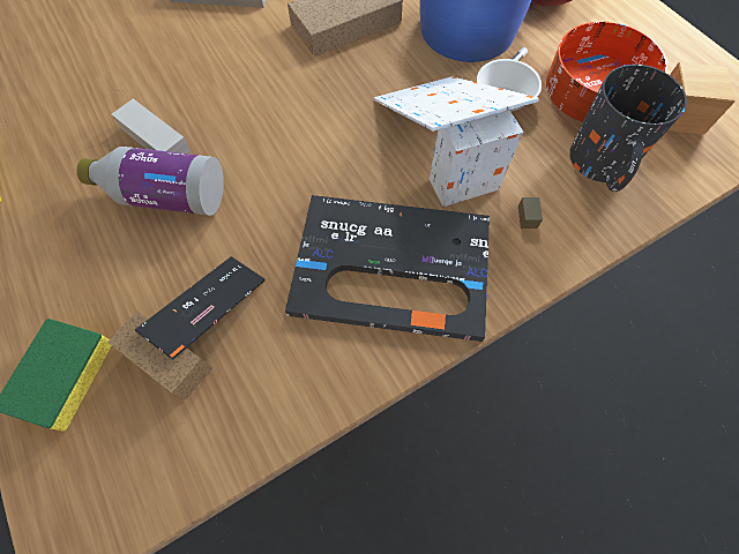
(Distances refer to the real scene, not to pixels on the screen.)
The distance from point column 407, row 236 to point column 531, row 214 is 15 centimetres.
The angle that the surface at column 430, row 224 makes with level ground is 0 degrees.
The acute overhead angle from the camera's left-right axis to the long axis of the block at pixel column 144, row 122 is 40 degrees.
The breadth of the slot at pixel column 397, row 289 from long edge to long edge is 4 centimetres.
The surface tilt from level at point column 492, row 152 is 90 degrees.
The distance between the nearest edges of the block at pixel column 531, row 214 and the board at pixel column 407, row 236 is 4 centimetres.
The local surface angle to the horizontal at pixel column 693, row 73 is 0 degrees.
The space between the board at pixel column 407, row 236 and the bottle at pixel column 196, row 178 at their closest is 11 centimetres.
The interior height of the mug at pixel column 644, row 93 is 10 centimetres.
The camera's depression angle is 65 degrees.
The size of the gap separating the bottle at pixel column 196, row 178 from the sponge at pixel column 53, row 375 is 15 centimetres.
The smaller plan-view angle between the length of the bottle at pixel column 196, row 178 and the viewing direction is 81 degrees.
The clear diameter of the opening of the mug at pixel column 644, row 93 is 8 centimetres.
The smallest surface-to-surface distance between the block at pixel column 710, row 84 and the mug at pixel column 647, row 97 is 5 centimetres.
